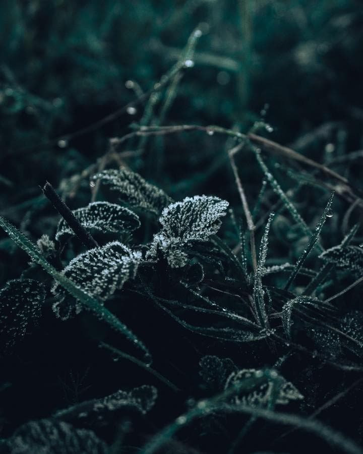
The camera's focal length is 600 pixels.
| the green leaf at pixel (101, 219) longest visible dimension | 1.2 inches |
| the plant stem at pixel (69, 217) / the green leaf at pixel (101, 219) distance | 0.5 inches |
